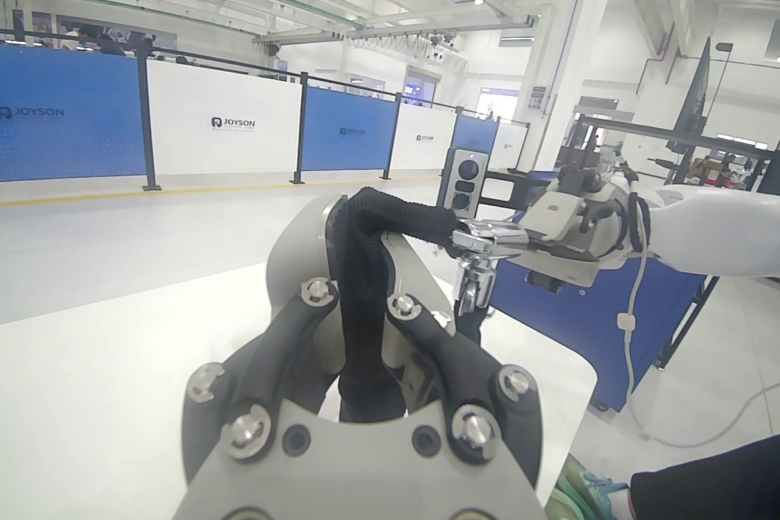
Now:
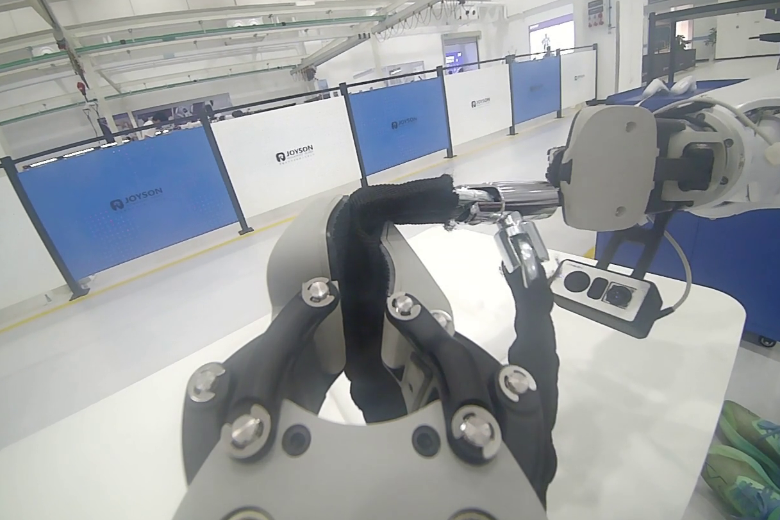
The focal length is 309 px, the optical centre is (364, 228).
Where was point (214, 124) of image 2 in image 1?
[150, 62]
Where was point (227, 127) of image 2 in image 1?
[165, 70]
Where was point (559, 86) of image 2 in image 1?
[491, 148]
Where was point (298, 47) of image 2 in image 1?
[269, 19]
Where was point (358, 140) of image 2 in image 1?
[303, 134]
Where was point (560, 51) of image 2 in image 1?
[500, 119]
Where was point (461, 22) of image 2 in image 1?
[427, 60]
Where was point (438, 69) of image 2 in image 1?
[397, 95]
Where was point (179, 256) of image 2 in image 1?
[61, 194]
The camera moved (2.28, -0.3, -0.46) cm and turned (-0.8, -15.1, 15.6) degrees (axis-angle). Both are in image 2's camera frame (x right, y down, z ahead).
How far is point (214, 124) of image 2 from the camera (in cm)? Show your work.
Match in image 1: (150, 62)
Lens distortion: too large to triangulate
Estimated depth ≈ 277.7 cm
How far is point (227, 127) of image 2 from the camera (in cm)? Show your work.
Match in image 1: (165, 70)
Lens distortion: too large to triangulate
Estimated depth ≈ 283.3 cm
